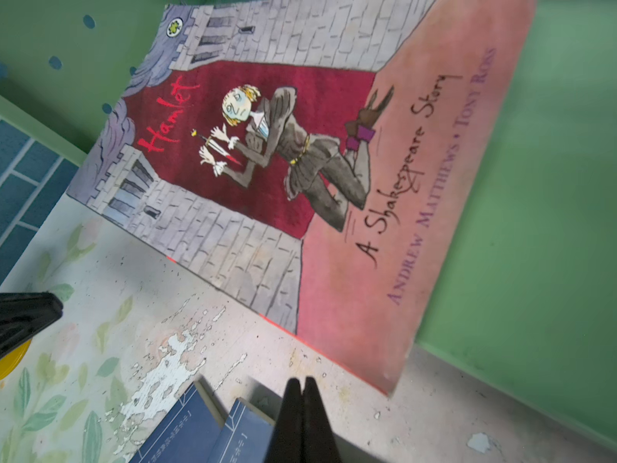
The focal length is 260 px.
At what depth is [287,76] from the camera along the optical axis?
123mm

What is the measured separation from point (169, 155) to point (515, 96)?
153 mm

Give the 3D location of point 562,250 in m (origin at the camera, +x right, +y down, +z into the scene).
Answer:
(0.075, 0.005, 0.080)

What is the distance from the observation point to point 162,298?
0.27 metres

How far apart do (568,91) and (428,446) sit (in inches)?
7.48

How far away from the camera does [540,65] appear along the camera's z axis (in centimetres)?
10.4

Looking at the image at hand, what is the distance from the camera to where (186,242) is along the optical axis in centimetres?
11.1

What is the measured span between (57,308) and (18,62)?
120mm

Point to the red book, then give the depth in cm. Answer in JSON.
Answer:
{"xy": [322, 160], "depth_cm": 10.4}

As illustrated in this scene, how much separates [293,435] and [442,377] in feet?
0.51

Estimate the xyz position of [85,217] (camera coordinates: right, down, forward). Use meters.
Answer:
(-0.314, -0.018, 0.354)

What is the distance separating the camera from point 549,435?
15.5cm

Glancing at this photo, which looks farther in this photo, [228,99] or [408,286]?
[228,99]

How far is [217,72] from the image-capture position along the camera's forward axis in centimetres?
14.1

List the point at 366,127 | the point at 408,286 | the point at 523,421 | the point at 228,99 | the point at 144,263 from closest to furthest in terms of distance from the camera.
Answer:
the point at 408,286
the point at 366,127
the point at 228,99
the point at 523,421
the point at 144,263

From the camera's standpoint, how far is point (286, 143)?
4.42 inches

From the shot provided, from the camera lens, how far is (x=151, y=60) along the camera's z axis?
6.51 inches

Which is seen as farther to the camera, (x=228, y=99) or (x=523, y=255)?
(x=228, y=99)
